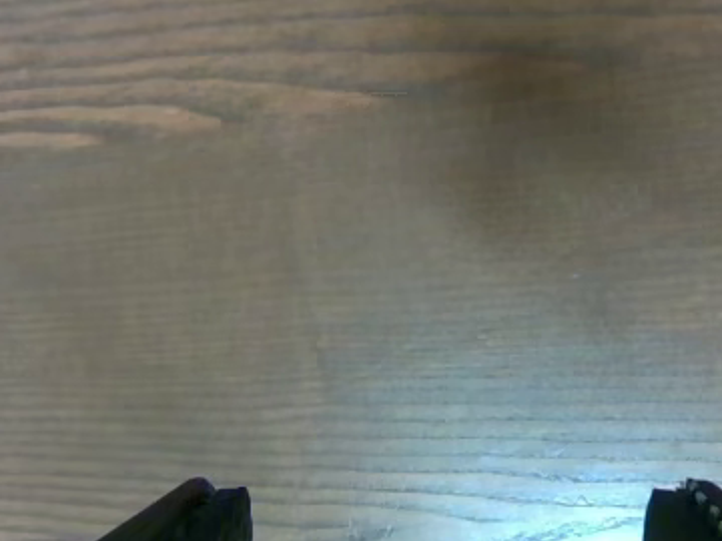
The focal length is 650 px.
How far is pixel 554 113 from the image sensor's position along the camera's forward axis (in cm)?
26.3

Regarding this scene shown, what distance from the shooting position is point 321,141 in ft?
0.958

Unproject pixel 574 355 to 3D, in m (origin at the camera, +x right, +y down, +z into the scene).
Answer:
(0.087, 0.035, 0.256)

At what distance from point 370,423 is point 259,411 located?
0.051m

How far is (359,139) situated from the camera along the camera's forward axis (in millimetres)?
287

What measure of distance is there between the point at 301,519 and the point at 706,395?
178 mm

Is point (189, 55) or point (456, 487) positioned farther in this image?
point (189, 55)

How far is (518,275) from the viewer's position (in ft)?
0.866

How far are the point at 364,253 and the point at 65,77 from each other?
6.73 inches

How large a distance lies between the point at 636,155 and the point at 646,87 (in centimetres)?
2.8

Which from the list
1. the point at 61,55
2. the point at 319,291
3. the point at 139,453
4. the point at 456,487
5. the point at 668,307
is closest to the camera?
the point at 668,307

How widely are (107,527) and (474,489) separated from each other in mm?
172

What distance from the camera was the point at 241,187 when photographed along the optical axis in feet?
0.991

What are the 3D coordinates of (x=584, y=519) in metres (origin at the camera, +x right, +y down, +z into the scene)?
(0.091, 0.101, 0.251)

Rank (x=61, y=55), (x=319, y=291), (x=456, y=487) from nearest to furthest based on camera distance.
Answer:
(x=456, y=487)
(x=319, y=291)
(x=61, y=55)

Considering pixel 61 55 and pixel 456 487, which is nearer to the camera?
pixel 456 487

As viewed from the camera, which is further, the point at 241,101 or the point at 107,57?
the point at 107,57

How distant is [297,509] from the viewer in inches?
11.31

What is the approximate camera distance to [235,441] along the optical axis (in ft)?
0.975

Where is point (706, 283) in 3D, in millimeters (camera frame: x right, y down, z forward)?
(137, 5, 242)

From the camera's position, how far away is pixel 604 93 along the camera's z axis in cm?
25.7

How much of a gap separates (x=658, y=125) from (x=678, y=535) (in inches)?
7.91

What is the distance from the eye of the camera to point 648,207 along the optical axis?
0.250 meters
